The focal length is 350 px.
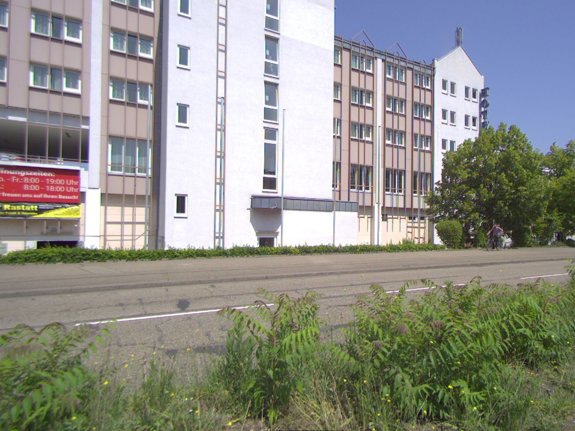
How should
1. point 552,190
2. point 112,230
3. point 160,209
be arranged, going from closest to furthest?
point 160,209, point 112,230, point 552,190

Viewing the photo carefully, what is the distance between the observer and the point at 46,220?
21.3 metres

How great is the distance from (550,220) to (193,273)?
98.2 ft

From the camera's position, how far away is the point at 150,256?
46.8ft

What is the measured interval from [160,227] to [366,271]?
1347 centimetres

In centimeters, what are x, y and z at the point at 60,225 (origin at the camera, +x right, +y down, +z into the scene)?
(-1321, 55, 2157)

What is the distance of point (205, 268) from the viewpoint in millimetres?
11442

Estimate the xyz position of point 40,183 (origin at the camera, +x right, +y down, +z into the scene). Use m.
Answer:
(-13.63, -1.70, 20.60)

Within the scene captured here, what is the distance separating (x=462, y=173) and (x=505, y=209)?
3.70 meters

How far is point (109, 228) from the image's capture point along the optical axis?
22.7 m

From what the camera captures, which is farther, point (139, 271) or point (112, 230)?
point (112, 230)

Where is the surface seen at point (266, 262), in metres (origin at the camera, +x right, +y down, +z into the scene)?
(-0.76, 1.69, 13.39)

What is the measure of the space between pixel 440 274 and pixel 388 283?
9.66ft

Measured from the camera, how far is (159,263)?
12.5 metres

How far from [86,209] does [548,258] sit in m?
26.0

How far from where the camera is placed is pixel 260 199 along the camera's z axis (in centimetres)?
2200

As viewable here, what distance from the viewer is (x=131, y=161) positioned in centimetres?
2319

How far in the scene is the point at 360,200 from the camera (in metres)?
30.4

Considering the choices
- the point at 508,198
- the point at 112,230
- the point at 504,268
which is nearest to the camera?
the point at 504,268

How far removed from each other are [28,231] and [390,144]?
27.2 m

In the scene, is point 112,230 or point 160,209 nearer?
point 160,209

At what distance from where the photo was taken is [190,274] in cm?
1059

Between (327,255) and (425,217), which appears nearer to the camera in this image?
(327,255)
